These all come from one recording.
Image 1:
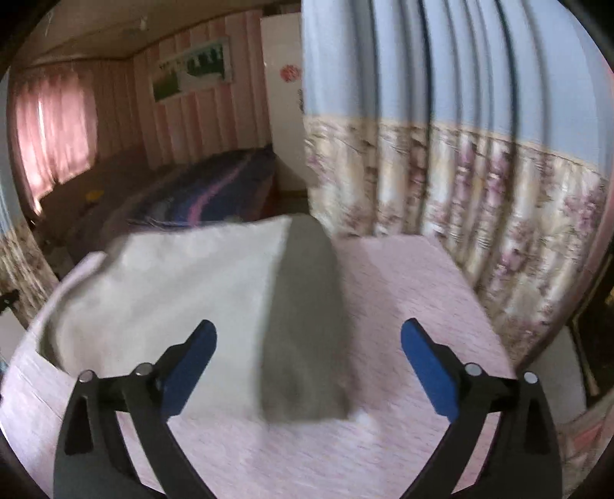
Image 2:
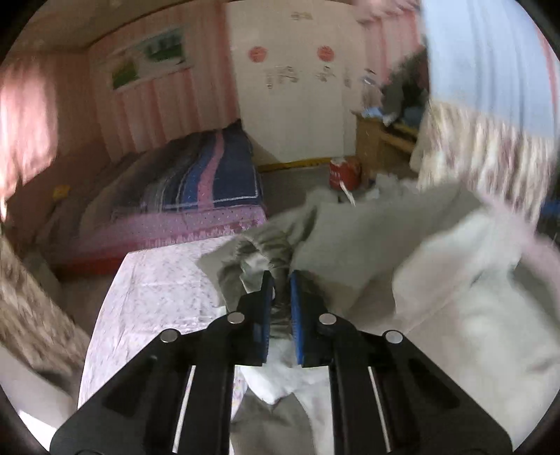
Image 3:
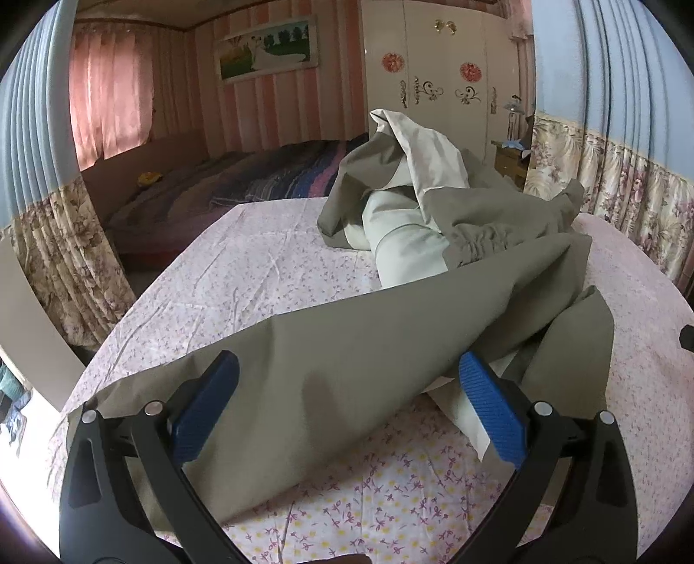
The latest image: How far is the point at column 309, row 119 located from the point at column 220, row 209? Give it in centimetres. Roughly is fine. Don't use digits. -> two hundred five centimetres
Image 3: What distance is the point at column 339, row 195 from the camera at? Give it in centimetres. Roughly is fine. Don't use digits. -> thirty-six centimetres
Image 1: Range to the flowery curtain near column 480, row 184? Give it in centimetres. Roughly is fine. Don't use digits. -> thirty-nine centimetres
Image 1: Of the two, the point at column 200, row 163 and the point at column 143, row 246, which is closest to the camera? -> the point at column 143, row 246
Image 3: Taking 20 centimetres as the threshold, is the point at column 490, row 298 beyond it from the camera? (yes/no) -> no
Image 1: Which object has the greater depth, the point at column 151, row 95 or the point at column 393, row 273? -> the point at column 151, row 95
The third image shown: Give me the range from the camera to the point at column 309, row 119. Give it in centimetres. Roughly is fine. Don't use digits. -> two hundred seventy-six centimetres
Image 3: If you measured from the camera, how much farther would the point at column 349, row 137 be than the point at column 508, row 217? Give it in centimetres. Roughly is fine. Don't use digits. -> two hundred sixty-three centimetres
